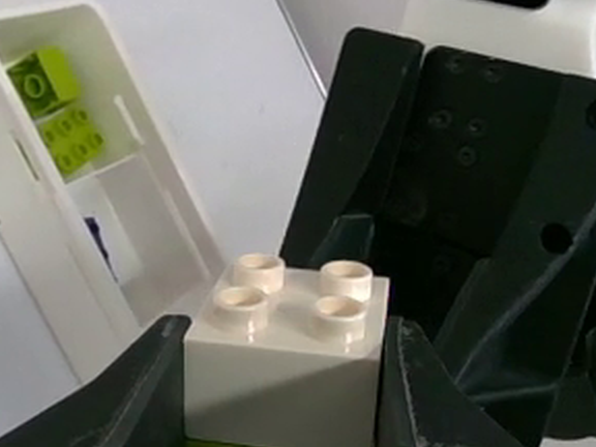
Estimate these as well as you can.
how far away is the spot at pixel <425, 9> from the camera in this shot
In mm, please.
The depth is 237 millimeters.
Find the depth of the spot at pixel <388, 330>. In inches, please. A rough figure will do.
Somewhere near 5 inches.
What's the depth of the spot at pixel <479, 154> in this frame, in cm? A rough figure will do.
The camera is 22 centimeters from the spot at pixel <479, 154>.
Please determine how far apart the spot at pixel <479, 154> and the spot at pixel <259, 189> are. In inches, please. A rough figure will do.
My estimate is 17 inches.
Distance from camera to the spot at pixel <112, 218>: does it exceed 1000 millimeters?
No.
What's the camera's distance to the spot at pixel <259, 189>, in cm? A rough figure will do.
Approximately 65 centimeters.
